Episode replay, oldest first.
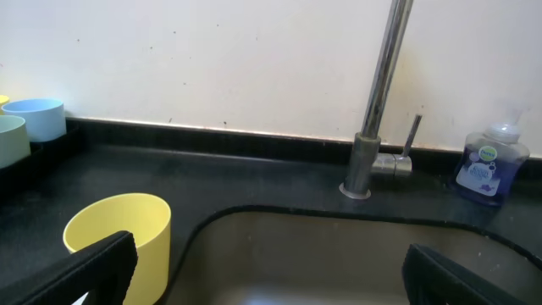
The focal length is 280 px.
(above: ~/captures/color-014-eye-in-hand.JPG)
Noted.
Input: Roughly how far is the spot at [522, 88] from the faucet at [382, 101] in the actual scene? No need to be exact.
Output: Straight line: 0.28 m.
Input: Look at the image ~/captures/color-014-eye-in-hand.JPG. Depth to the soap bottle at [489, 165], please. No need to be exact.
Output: I'd estimate 0.41 m.
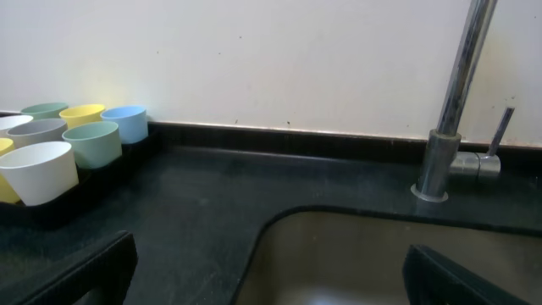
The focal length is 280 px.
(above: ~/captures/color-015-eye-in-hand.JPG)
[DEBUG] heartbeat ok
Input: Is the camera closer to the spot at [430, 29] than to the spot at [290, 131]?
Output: Yes.
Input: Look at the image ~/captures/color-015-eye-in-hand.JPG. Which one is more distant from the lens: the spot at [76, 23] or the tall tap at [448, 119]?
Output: That would be the spot at [76, 23].
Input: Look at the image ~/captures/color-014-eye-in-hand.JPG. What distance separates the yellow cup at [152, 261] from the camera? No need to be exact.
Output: Estimated at 0.22 m.
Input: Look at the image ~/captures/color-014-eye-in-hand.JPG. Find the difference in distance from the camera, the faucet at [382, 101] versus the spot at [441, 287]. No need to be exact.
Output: My estimate is 0.30 m.
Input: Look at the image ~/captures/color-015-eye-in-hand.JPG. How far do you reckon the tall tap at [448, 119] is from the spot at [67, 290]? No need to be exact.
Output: The distance is about 0.41 m.
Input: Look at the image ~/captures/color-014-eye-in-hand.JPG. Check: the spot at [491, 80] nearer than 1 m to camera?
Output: Yes.
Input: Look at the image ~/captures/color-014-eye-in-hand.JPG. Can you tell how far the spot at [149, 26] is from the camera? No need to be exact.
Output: Close to 0.43 m.
